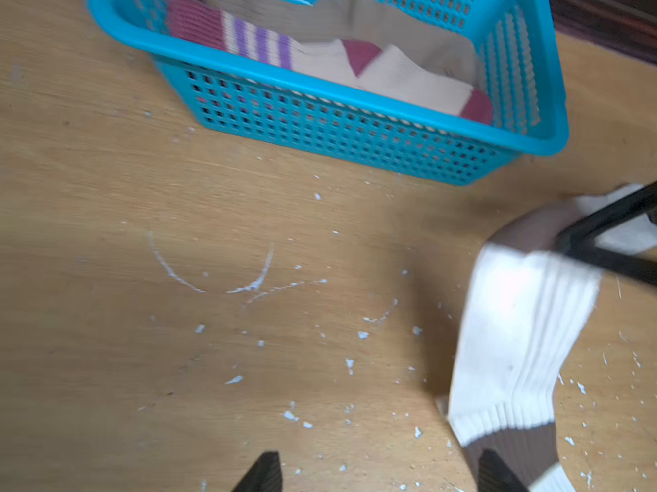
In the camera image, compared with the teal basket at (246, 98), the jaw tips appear lower.
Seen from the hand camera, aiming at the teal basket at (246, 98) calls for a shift up.
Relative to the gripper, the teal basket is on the left.
